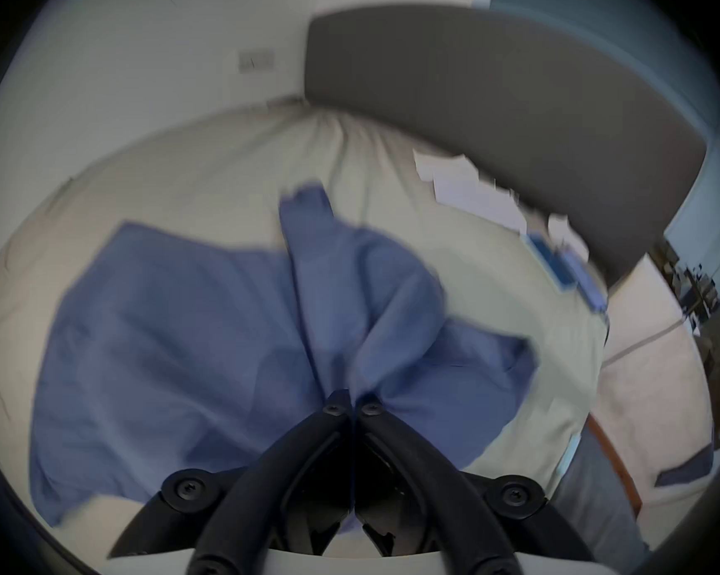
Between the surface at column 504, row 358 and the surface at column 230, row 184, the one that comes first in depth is the surface at column 504, row 358.
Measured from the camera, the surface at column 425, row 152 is 0.502 meters away.
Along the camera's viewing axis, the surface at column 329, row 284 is 0.215 meters out.
